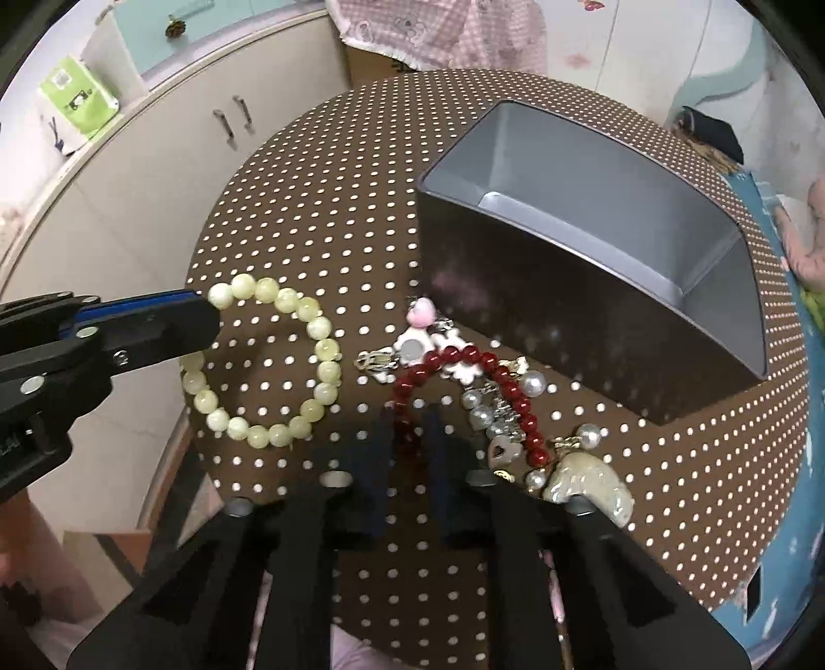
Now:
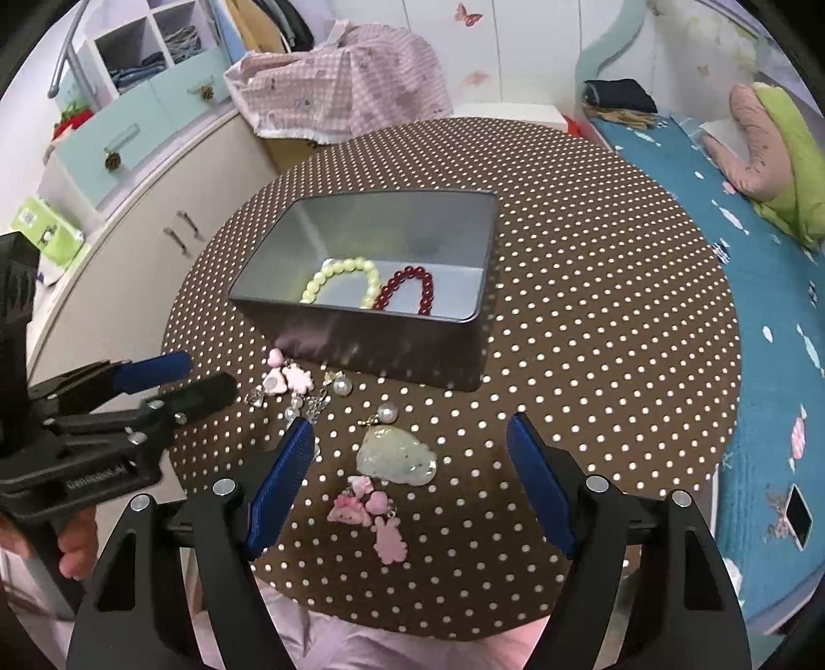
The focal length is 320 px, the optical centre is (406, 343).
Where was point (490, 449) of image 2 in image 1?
[665, 492]
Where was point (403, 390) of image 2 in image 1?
[600, 407]
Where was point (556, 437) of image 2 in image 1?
[706, 487]
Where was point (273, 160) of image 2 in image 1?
[349, 71]
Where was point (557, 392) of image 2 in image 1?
[713, 443]
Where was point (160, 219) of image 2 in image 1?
[212, 100]
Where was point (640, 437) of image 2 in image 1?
[746, 498]
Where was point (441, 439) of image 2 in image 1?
[629, 476]
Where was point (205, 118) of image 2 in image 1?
[288, 11]
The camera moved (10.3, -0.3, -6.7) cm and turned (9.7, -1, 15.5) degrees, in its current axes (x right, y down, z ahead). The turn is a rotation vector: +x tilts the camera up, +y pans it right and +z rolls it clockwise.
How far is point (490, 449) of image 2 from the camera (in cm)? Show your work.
In image 1: (665, 492)
Lens distortion: too large to triangulate
Depth by eye: about 15.8 cm
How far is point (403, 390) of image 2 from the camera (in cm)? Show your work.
In image 1: (600, 407)
Lens distortion: too large to triangulate
Depth by eye: about 18.8 cm
